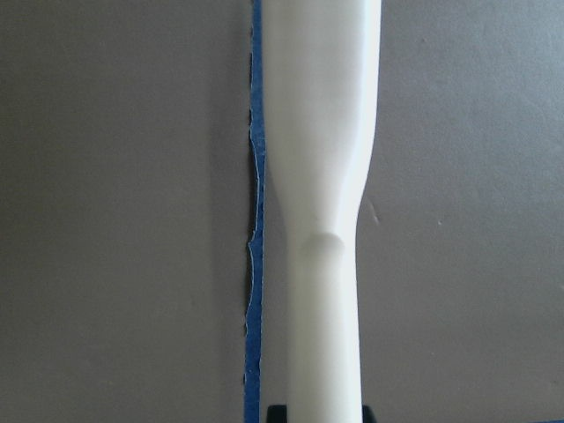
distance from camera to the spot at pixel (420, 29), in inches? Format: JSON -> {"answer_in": 10.0}
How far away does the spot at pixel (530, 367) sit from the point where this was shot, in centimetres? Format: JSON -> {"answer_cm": 29.5}
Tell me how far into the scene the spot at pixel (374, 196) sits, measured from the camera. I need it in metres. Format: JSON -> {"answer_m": 0.262}
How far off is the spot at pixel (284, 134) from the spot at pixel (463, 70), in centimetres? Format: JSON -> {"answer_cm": 19.1}
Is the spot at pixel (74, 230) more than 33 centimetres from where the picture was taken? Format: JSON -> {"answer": false}
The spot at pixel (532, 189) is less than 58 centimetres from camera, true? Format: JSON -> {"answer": true}
